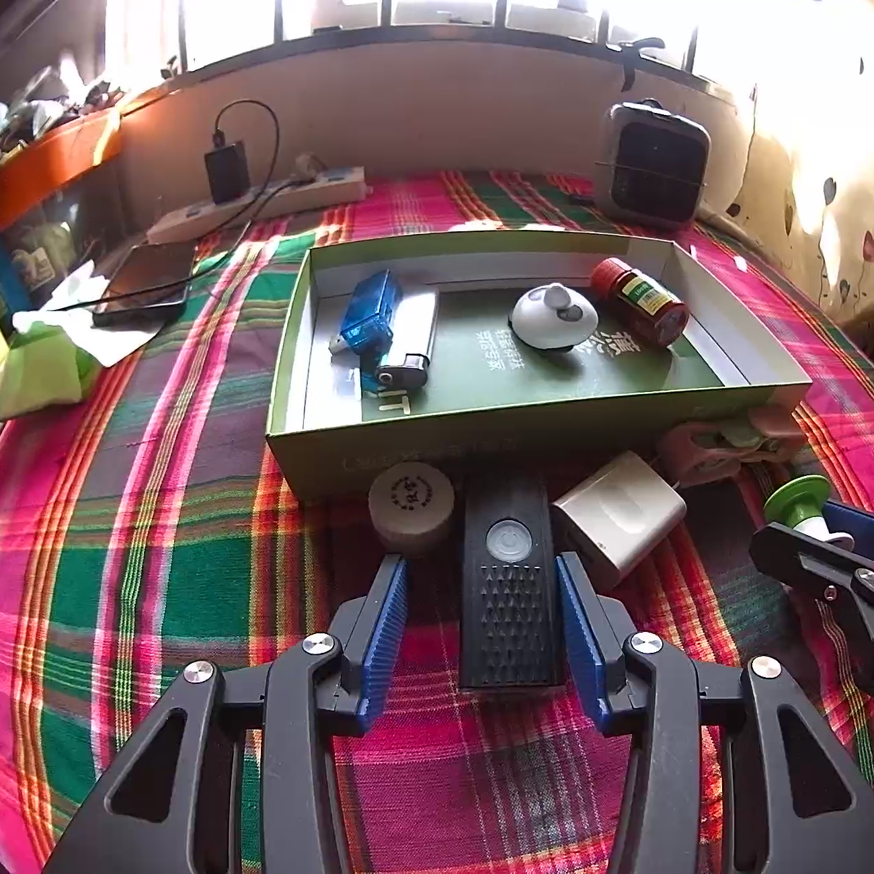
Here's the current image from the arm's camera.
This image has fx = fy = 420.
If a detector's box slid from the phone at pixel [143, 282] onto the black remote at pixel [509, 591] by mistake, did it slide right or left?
Right.
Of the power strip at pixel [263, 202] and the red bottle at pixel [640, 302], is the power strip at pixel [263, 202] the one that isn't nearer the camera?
Yes.
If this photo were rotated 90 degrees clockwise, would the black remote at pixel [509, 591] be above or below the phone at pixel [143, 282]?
Below.
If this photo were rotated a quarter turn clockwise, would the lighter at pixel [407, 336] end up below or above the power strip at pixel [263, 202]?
Below.
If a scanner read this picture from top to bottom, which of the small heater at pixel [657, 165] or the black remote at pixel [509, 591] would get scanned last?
The black remote.
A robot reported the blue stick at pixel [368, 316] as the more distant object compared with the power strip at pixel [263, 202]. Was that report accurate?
No.
